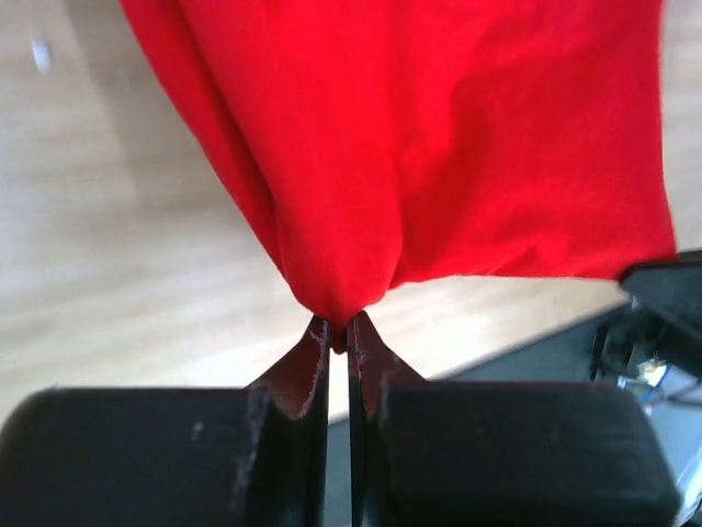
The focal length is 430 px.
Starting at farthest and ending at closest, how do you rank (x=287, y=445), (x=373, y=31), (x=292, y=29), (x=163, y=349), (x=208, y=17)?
1. (x=163, y=349)
2. (x=373, y=31)
3. (x=292, y=29)
4. (x=208, y=17)
5. (x=287, y=445)

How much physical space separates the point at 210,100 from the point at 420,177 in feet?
0.336

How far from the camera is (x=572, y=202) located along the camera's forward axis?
204 mm

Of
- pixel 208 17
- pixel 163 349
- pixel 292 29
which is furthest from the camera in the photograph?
pixel 163 349

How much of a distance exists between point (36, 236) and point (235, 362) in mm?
105

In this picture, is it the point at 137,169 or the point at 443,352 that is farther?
the point at 443,352

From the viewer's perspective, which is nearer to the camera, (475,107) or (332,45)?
(332,45)

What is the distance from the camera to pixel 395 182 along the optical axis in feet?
0.663

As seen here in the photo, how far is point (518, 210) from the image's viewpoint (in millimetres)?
205

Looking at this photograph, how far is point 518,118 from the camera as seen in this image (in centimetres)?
21.1

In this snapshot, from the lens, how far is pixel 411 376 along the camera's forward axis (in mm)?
90

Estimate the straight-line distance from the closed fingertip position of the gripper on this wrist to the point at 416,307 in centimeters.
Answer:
12.6

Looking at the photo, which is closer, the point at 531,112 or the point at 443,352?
the point at 531,112

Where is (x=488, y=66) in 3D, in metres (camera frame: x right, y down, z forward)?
(0.067, -0.097, 0.208)

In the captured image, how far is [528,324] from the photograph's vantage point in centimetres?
32.9

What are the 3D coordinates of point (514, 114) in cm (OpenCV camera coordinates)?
(8.0, -7.5, 21.1)

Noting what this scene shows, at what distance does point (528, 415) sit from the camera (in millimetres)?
33

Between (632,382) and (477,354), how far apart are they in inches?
8.88

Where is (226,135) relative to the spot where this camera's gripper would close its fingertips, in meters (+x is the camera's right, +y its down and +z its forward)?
(-0.041, -0.065, 0.004)

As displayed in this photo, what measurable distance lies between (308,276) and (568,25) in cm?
18.6

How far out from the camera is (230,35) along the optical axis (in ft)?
0.467

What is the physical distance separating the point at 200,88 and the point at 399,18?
0.308ft

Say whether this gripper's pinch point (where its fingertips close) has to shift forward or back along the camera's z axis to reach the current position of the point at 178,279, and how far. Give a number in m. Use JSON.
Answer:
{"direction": "forward", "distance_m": 0.043}

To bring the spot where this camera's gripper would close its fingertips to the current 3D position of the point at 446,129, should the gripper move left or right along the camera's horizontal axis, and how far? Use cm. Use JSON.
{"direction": "right", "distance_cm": 5.0}

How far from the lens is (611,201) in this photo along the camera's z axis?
0.200m

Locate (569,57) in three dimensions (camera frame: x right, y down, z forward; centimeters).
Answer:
(10.9, -10.4, 21.4)

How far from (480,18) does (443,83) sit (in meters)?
0.034
